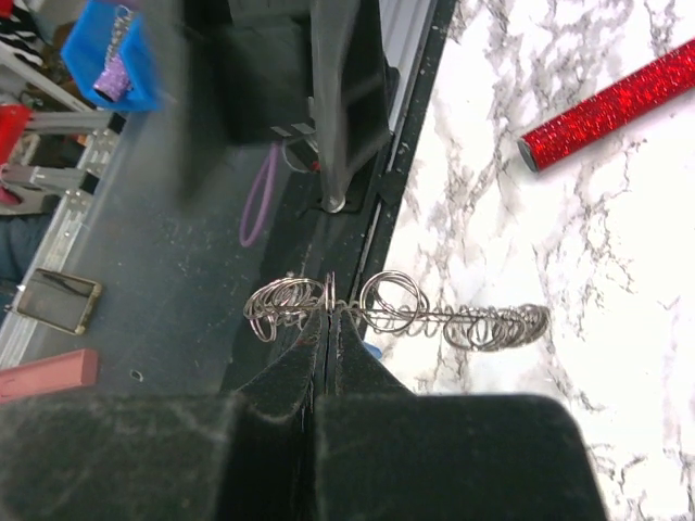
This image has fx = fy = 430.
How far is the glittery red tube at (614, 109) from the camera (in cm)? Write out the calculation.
Real span ~ 3.7 cm
Edges: (604, 90), (623, 125)
Span in the image = sqrt((623 - 604)**2 + (125 - 90)**2) = 40 px
Distance from the camera = focal length * real span / span in the image = 430 * 3.7 / 40 = 39.8 cm
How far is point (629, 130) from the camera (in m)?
0.40
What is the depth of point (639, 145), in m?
0.39
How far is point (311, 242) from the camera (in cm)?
49.9
